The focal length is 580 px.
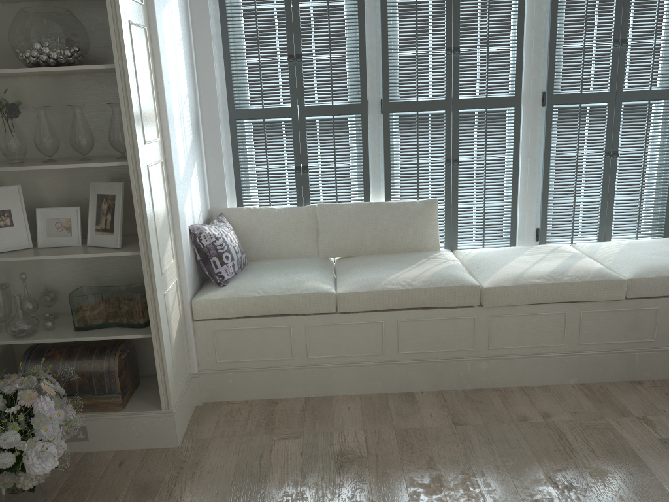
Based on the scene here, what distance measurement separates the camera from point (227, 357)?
320 cm

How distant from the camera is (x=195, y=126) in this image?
3.44 meters

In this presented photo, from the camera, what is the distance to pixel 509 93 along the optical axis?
3.60m

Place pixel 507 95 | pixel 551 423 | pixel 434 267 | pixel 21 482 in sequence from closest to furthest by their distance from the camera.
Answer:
pixel 21 482
pixel 551 423
pixel 434 267
pixel 507 95

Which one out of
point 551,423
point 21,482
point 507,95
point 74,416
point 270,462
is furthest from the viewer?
point 507,95

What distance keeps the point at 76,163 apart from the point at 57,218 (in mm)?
371

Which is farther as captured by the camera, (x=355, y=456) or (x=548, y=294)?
(x=548, y=294)

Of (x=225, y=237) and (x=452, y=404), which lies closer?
(x=452, y=404)

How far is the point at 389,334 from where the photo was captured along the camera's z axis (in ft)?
10.4

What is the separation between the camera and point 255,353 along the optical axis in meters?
3.20

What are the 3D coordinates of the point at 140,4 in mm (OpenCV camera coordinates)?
(-872, -1107, 2607)

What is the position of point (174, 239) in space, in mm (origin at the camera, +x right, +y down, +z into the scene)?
(-823, -59, 2974)

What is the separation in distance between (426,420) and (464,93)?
197 cm

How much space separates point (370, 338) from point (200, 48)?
2007 millimetres

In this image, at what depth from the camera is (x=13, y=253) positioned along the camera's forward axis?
271cm

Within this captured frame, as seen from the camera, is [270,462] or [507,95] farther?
[507,95]

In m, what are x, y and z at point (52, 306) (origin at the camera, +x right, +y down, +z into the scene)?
(-1.49, 0.29, 3.05)

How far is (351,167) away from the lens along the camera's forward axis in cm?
379

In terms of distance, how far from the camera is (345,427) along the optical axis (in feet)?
9.67

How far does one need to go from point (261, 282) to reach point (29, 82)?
1.51 meters

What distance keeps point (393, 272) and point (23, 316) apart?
6.27ft

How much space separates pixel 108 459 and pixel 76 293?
0.82 m

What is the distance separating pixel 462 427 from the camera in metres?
2.90
